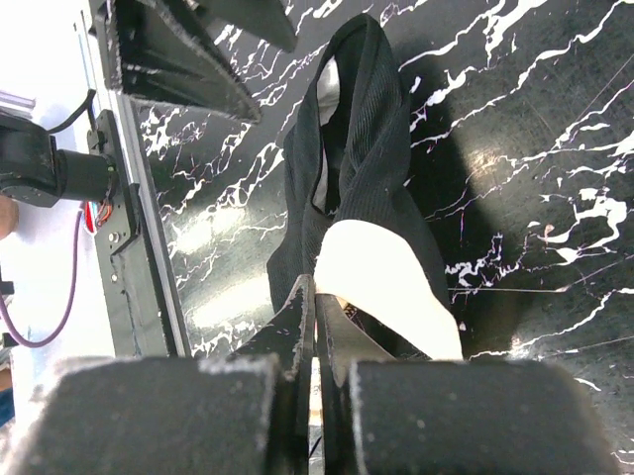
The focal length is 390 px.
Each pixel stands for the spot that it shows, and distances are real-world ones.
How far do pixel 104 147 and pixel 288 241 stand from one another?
37.0 centimetres

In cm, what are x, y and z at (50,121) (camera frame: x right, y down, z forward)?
(-47.8, -21.3, 67.6)

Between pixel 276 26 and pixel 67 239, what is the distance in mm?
534

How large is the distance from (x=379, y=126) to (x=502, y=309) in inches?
5.15

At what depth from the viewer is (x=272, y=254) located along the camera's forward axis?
1.087ft

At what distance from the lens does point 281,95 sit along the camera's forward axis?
1.127 ft

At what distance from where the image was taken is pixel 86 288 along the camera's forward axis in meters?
0.568

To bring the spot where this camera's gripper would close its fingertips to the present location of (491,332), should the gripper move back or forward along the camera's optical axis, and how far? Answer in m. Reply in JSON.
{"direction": "forward", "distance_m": 0.085}

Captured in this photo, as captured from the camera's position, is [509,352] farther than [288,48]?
No

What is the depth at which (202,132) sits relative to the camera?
0.413 meters

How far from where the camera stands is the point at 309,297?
0.130 metres

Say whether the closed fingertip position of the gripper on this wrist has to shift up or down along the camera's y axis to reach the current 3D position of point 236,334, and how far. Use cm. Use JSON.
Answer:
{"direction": "down", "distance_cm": 7.1}

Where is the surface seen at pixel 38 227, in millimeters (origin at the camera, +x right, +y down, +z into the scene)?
(-517, -27, 702)

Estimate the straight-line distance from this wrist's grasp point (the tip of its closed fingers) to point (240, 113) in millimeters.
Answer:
133

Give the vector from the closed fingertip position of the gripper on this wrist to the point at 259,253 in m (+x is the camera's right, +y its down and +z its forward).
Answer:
(-0.055, -0.008, 0.208)

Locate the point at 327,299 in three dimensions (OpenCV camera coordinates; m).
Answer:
(0.002, 0.019, 0.126)

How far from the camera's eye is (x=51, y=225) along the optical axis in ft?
2.178

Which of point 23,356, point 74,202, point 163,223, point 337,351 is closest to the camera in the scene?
point 337,351

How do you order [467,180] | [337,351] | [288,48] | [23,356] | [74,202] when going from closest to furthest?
1. [337,351]
2. [467,180]
3. [288,48]
4. [74,202]
5. [23,356]

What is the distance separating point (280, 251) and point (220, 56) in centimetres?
16.1

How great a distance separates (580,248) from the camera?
0.208 m

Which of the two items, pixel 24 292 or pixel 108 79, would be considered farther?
pixel 24 292

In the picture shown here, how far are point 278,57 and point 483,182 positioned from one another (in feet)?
0.715

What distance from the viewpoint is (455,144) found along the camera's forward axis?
250mm

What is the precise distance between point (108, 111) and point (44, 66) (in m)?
0.278

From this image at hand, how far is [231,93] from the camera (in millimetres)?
217
